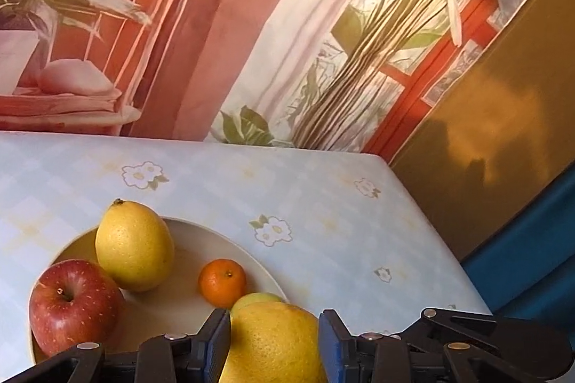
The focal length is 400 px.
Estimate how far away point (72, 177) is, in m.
0.321
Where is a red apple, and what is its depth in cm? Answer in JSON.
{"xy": [74, 305], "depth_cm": 19.4}
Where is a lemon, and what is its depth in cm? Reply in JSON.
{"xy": [133, 241], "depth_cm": 24.8}
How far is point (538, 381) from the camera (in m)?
0.068
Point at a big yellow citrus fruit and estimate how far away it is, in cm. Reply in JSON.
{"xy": [272, 368], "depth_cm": 14.7}
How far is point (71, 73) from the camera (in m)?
0.382
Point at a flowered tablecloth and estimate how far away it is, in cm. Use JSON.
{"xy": [15, 190], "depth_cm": 28.3}
